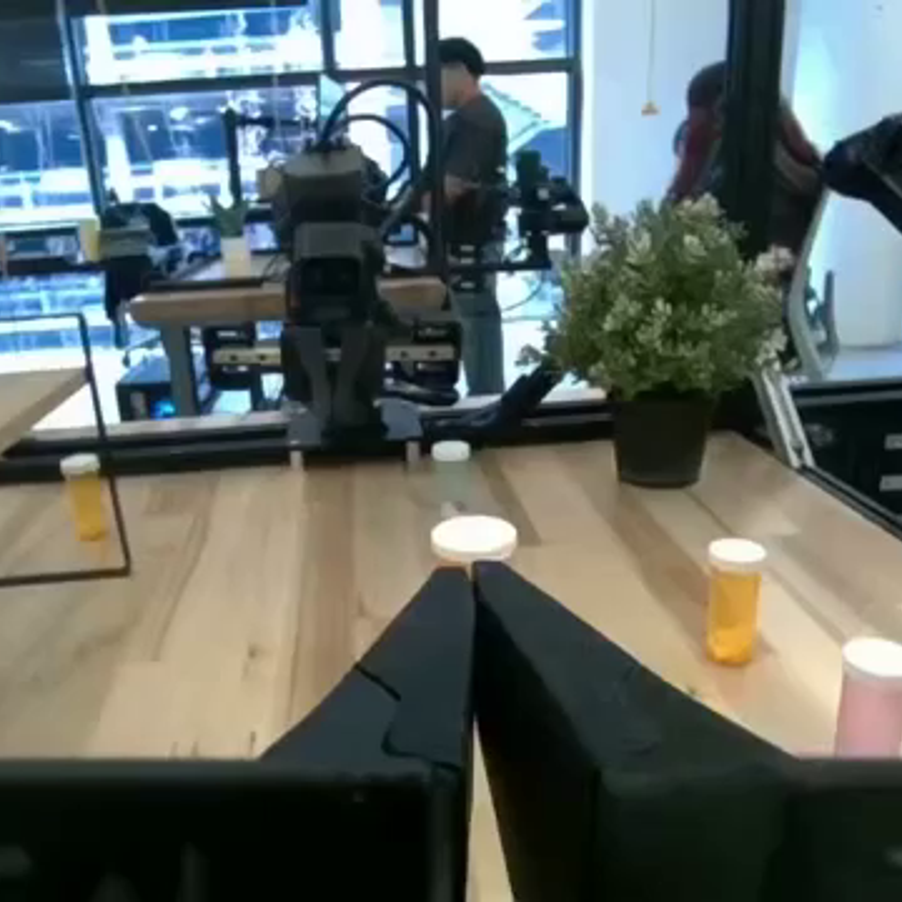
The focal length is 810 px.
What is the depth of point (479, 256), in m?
2.405
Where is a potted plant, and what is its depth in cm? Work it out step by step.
Position in the image: (667, 334)
Endpoints: (564, 273), (737, 384)
Apparent size = √((737 - 564)² + (384 - 273)²) = 206 px
True size ≈ 14.8 cm
Depth = focal length · true size / apparent size = 810 · 14.8 / 206 = 58.2 cm
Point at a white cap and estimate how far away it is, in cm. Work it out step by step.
Position in the image: (472, 539)
Endpoints: (432, 539), (517, 539)
Apparent size = 517 - 432 = 85 px
True size ≈ 4.5 cm
Depth = focal length · true size / apparent size = 810 · 4.5 / 85 = 42.9 cm
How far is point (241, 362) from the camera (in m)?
0.598
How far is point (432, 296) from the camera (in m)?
2.086
